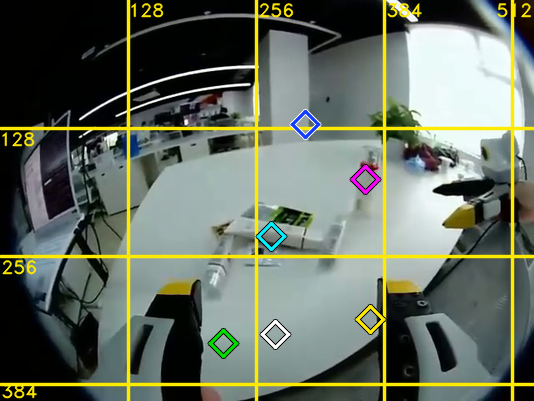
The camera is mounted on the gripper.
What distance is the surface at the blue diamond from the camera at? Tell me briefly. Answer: Approximately 284.9 cm.
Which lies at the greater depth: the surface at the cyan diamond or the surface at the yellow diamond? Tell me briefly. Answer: The surface at the cyan diamond sits farther back.
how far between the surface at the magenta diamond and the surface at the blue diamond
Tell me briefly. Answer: ~284.7 cm
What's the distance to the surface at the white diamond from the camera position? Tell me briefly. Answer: Roughly 18.2 cm from the viewpoint.
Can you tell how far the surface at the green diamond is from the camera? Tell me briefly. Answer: The surface at the green diamond sits about 16.6 cm away.
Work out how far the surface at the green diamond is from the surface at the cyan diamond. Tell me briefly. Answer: Approximately 20.2 cm.
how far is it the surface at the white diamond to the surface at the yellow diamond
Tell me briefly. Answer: I get 13.1 cm.
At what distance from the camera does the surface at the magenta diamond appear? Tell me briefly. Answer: Its depth is about 35.5 cm.
